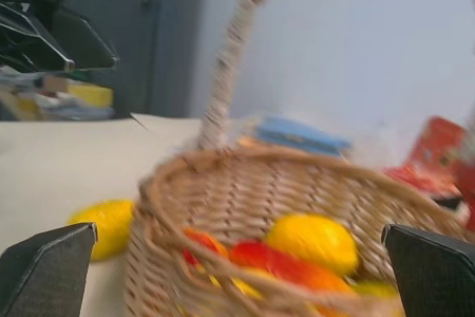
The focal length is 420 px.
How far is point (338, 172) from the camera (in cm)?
32.9
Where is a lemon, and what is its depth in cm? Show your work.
Position in the image: (317, 239)
Opposite edges: (276, 222), (358, 256)
Size in pixels = sqrt((358 - 276)^2 + (256 - 222)^2) = 89 px
True size: about 6.7 cm
Distance from the camera = focal length * true size / size in pixels = 420 * 6.7 / 89 = 31.6 cm
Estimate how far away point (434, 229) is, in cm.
27.9
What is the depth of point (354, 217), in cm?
33.2
